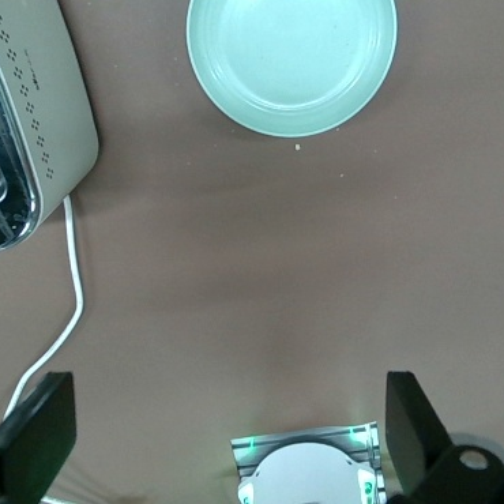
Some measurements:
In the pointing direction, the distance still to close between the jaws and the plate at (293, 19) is 364 mm.
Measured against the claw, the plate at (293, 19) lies right.
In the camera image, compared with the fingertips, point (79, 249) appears higher.
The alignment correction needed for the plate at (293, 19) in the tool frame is 36 mm right and 189 mm up.
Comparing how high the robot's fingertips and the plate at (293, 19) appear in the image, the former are lower.
